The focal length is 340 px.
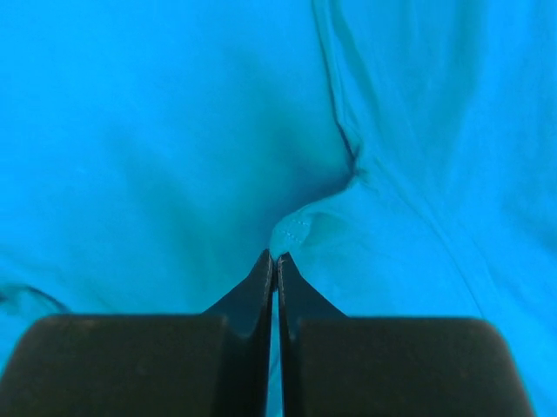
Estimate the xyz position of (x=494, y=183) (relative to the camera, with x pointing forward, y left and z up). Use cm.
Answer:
(17.8, -11.3, 1.5)

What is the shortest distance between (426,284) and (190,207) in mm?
137

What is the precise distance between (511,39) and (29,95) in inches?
9.06

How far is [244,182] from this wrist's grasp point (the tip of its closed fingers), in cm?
4.8

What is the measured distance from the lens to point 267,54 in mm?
161

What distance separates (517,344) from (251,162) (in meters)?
0.19

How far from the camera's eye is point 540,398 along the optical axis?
21.1cm

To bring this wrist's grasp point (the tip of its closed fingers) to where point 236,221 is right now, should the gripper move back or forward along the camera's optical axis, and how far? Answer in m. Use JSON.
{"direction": "forward", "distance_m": 0.034}

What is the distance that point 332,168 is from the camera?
6.94 inches

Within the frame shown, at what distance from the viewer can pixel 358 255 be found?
186mm

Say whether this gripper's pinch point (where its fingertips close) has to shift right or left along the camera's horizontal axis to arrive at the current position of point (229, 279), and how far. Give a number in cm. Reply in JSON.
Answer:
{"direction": "left", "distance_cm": 2.6}

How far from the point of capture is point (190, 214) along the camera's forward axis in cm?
18.2

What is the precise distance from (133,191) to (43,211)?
0.166ft

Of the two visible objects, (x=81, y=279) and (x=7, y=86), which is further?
(x=81, y=279)

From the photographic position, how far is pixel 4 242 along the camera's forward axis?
184 mm

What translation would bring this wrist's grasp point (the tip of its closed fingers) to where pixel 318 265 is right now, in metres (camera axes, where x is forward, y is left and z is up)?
(0.038, -0.023, -0.010)

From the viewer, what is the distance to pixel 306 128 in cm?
17.1

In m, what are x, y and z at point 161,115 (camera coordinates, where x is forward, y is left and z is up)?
(0.168, 0.058, 0.048)

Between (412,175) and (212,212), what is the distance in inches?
4.20

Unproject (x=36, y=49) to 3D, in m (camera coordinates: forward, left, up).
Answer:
(0.159, 0.114, 0.076)

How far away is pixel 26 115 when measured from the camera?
0.17 metres

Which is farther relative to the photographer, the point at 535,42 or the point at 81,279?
the point at 81,279

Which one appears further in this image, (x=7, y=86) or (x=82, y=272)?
(x=82, y=272)

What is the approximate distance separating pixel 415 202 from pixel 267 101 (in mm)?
93

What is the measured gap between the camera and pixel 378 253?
18.6 cm
